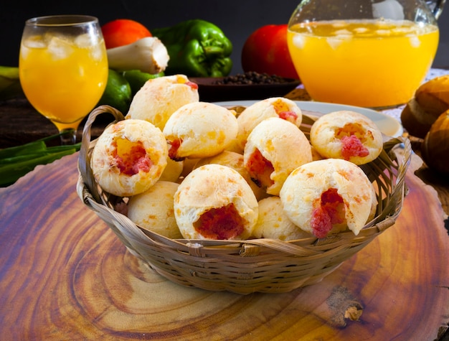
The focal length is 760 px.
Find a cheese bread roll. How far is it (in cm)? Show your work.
Pixel: (328, 197)
Opposite edges: (280, 194), (376, 199)
Size in pixels = sqrt((376 - 280)^2 + (199 - 194)^2) = 96 px
Physical size: about 6.4 cm
Depth = focal length * physical size / size in pixels = 760 * 6.4 / 96 = 50.7 cm
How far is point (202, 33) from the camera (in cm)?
110.4
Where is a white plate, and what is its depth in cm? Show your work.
Pixel: (328, 108)
Opposite edges: (215, 102), (400, 123)
Size in pixels = sqrt((400 - 215)^2 + (123 - 102)^2) = 186 px
Physical size: about 18.0 cm
Depth = focal length * physical size / size in pixels = 760 * 18.0 / 186 = 73.5 cm
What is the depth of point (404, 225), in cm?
60.9
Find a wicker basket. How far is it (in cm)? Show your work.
Pixel: (257, 252)
Opposite edges: (117, 235), (392, 223)
Size in pixels = sqrt((392 - 117)^2 + (235 - 223)^2) = 275 px
Physical size: about 18.3 cm
Depth = focal length * physical size / size in pixels = 760 * 18.3 / 275 = 50.6 cm
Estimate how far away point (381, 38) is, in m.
0.769
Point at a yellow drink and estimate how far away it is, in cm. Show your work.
Pixel: (362, 60)
Opposite edges: (293, 60), (432, 60)
Size in pixels = 432 - 293 = 139 px
Physical size: about 14.6 cm
Depth = focal length * physical size / size in pixels = 760 * 14.6 / 139 = 79.8 cm
